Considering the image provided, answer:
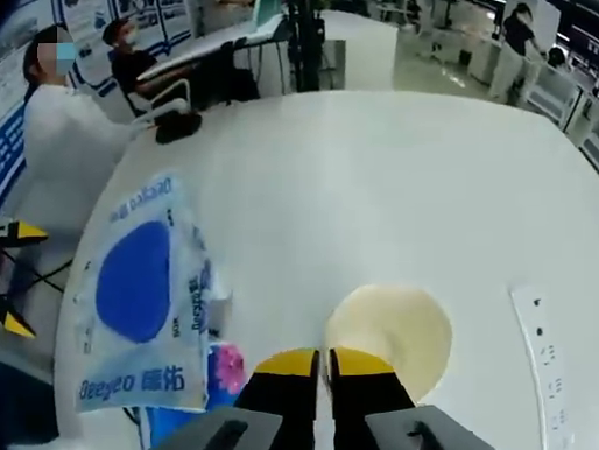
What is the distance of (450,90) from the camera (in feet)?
7.299

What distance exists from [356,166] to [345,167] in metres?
0.014

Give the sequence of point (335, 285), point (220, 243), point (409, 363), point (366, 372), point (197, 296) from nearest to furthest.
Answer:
1. point (366, 372)
2. point (409, 363)
3. point (197, 296)
4. point (335, 285)
5. point (220, 243)

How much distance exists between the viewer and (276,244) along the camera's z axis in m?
0.242

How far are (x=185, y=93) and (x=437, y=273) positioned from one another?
61.92 inches

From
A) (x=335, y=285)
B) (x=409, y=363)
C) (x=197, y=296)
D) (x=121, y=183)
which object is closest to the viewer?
(x=409, y=363)

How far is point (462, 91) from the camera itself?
2230mm

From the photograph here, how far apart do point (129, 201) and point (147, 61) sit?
71.45 inches

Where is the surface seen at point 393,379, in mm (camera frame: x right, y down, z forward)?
(34, 57, 74)

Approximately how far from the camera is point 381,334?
12.1 centimetres

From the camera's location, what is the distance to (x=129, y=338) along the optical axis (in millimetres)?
122

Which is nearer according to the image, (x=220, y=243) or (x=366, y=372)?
(x=366, y=372)

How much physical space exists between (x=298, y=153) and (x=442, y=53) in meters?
4.498

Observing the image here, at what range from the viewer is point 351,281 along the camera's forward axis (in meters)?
0.211

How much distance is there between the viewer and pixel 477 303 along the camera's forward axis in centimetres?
17.9

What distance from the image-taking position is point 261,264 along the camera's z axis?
0.230 metres

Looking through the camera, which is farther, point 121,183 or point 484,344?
point 121,183

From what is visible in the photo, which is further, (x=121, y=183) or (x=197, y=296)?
(x=121, y=183)

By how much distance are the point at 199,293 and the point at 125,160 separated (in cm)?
42.5

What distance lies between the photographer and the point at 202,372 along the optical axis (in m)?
0.107

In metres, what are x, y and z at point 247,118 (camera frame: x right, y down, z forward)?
(-0.095, -0.192, 0.409)

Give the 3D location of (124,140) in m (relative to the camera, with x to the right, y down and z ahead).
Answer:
(-0.521, -0.254, 0.563)

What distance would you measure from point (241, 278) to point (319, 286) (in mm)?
73
